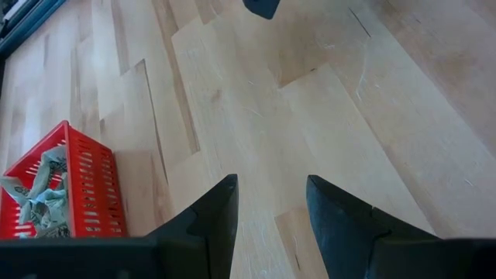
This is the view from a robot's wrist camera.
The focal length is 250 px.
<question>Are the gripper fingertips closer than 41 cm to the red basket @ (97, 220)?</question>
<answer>yes</answer>
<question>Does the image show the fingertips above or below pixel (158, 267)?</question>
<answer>above</answer>
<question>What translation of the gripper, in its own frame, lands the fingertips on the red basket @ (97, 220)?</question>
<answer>14.2 cm to the left, then 8.1 cm down, then 8.1 cm forward</answer>
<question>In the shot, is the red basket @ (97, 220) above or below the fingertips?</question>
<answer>below</answer>
